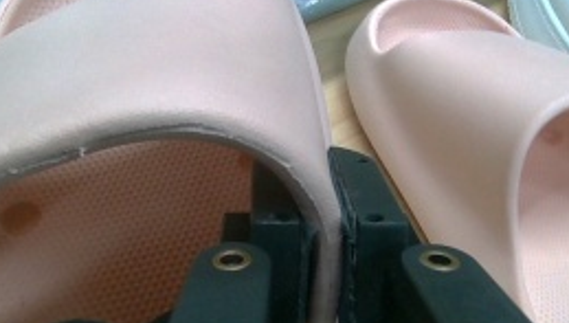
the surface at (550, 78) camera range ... 171 mm
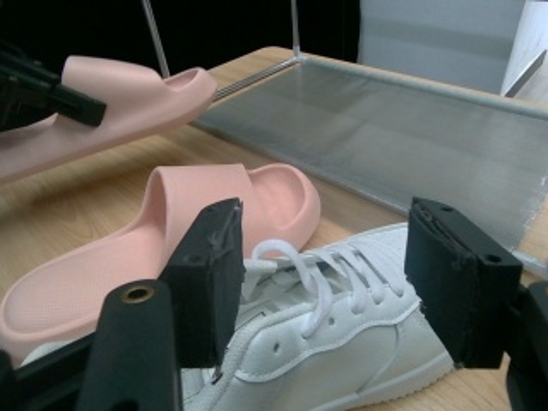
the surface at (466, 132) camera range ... 424 mm
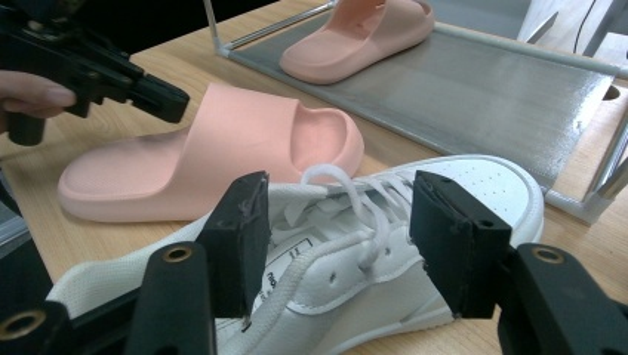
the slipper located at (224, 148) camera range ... 223 mm
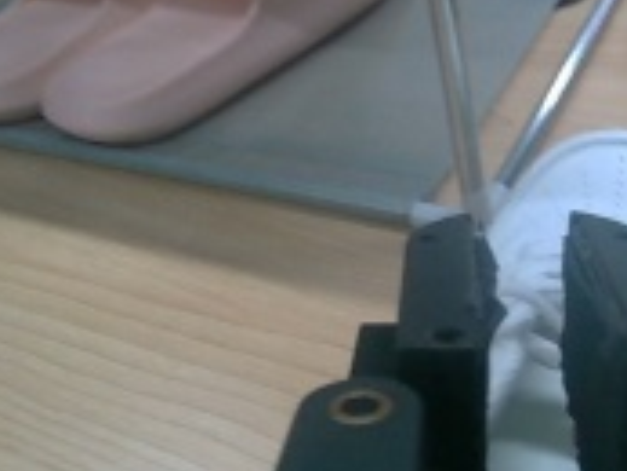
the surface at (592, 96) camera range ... 370 mm
